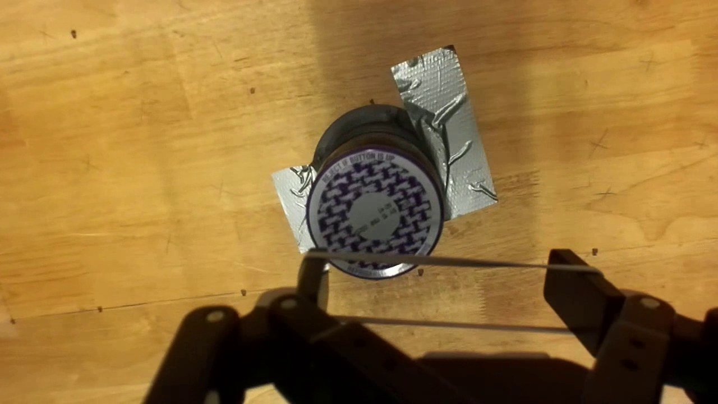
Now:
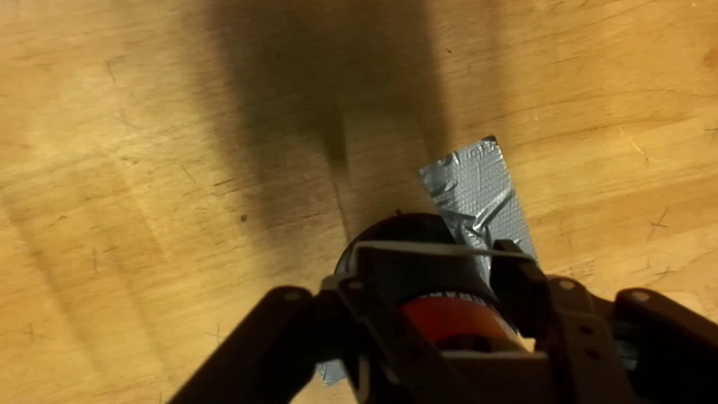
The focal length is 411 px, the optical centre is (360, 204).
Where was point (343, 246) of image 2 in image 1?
[325, 126]
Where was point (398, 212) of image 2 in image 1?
[371, 102]
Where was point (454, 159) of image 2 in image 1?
[419, 62]
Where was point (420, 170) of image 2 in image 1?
[392, 68]
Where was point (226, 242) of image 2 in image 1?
[237, 108]
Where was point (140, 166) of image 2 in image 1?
[185, 39]
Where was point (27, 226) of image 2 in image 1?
[101, 75]
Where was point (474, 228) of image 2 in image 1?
[433, 123]
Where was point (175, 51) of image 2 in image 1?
out of view
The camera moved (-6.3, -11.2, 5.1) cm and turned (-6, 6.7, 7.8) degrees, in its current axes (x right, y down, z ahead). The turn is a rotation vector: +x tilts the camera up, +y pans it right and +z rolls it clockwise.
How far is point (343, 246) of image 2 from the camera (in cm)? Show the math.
Match in image 1: (325, 126)
Lens distortion: small
With the camera's turn undone = (325, 126) rotated by (6, -6.7, -7.8) degrees = (261, 88)
Disparity in y = 88 - 246 = -158 px
Pixels from centre = 88 - 204 = -116 px
Depth = (focal length * move down - pixels from centre * move ahead) / disparity = (411 * (-11.2) - (-116) * 5.1) / (-158) = (-4603.2 - (-591.6)) / (-158) = -4011.6 / (-158) = 25.4 cm
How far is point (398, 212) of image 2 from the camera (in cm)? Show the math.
Match in image 1: (371, 102)
Lens distortion: small
With the camera's turn undone = (371, 102) rotated by (6, -6.7, -7.8) degrees = (305, 57)
Disparity in y = 57 - 212 = -155 px
Pixels from centre = 57 - 204 = -147 px
Depth = (focal length * move down - pixels from centre * move ahead) / disparity = (411 * (-11.2) - (-147) * 5.1) / (-155) = (-4603.2 - (-749.7)) / (-155) = -3853.5 / (-155) = 24.9 cm
